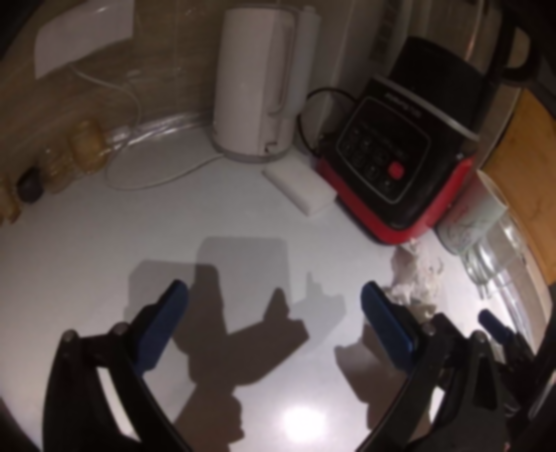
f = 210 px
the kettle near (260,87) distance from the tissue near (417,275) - 31 cm
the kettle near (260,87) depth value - 24 cm
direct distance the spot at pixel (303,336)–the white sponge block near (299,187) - 19 cm
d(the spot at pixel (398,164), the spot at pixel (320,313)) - 19 cm
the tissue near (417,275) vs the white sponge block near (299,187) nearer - The tissue
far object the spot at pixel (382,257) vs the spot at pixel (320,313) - The spot at pixel (382,257)
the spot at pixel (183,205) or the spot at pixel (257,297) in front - The spot at pixel (257,297)
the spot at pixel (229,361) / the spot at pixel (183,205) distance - 20 cm
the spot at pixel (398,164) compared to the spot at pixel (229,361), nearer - The spot at pixel (229,361)
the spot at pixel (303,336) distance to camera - 19 cm
